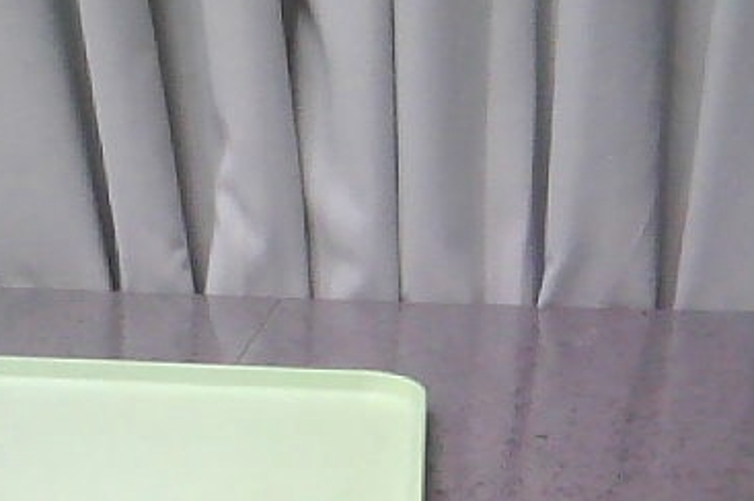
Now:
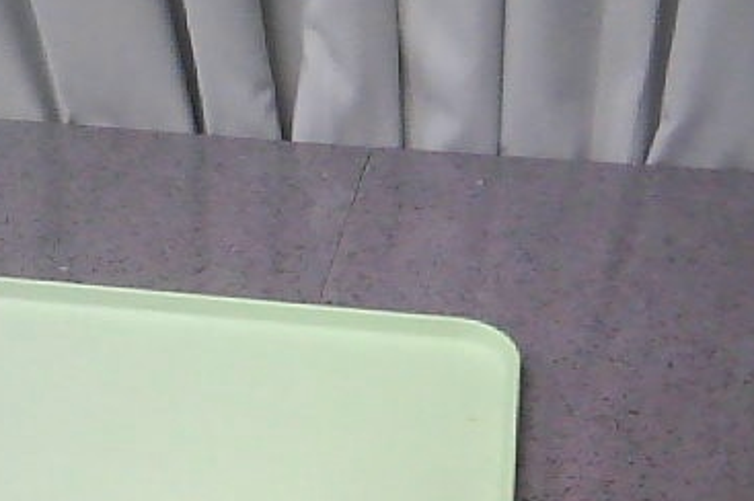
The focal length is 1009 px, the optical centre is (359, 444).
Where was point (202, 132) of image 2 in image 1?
[118, 289]
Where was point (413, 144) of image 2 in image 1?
[321, 294]
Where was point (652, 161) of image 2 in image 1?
[543, 300]
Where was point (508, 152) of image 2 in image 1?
[409, 299]
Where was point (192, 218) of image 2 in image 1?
[103, 334]
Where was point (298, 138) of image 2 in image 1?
[211, 291]
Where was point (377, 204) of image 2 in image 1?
[285, 325]
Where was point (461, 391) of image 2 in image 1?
[368, 421]
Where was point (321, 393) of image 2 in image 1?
[225, 422]
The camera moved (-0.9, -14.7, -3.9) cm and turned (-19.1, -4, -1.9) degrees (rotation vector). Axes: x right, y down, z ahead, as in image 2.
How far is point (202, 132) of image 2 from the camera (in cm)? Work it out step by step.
Match in image 1: (118, 289)
Lens distortion: small
Without the rotation = (118, 289) rotated by (19.1, 4, 1.9) degrees = (180, -91)
Shift in y = -91 − 132 = -223 px
Pixels from centre = -91 − 444 = -535 px
Depth = (focal length × move down − pixels from centre × move ahead) / shift = (1009 × (-14.7) − (-535) × (-3.9)) / (-223) = (-14832.3 − 2086.5) / (-223) = -16918.8 / (-223) = 75.9 cm
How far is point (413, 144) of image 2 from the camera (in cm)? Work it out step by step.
Match in image 1: (321, 294)
Lens distortion: small
Without the rotation = (321, 294) rotated by (19.1, 4, 1.9) degrees = (403, -83)
Shift in y = -83 − 144 = -227 px
Pixels from centre = -83 − 444 = -527 px
Depth = (focal length × move down − pixels from centre × move ahead) / shift = (1009 × (-14.7) − (-527) × (-3.9)) / (-227) = (-14832.3 − 2055.3) / (-227) = -16887.6 / (-227) = 74.4 cm
